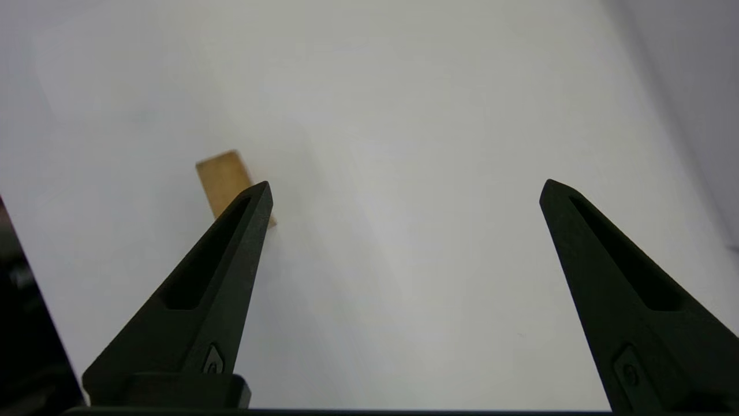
distance camera to pixel (536, 93)	39 cm
pixel (81, 262) observed depth	30 cm
depth at pixel (172, 112)	33 cm
pixel (476, 114) range from camera	38 cm
Distance (pixel (476, 114), pixel (172, 112))	29 cm
camera-to-pixel (303, 176) distance	34 cm
